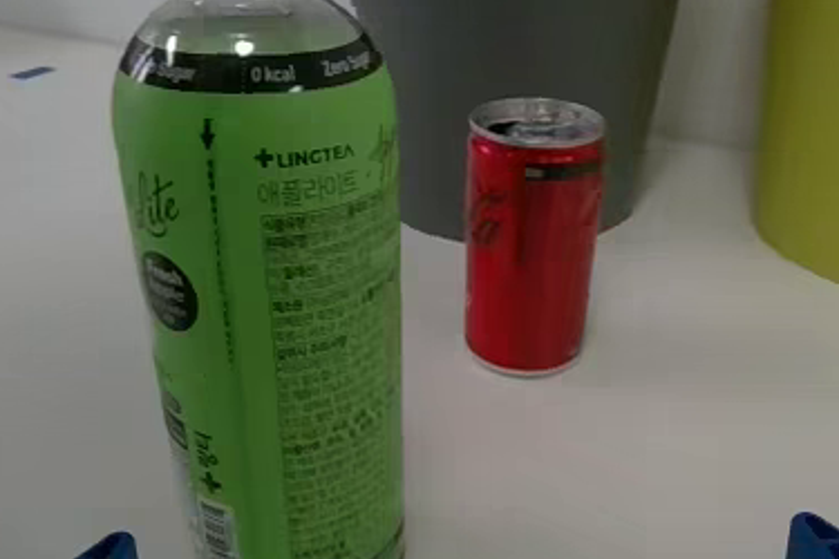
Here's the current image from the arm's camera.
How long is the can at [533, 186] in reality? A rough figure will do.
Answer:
Roughly 11 centimetres.
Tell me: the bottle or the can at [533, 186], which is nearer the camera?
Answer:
The bottle.
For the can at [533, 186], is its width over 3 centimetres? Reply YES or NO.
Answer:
YES.
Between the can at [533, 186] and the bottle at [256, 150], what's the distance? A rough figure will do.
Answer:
Roughly 16 centimetres.
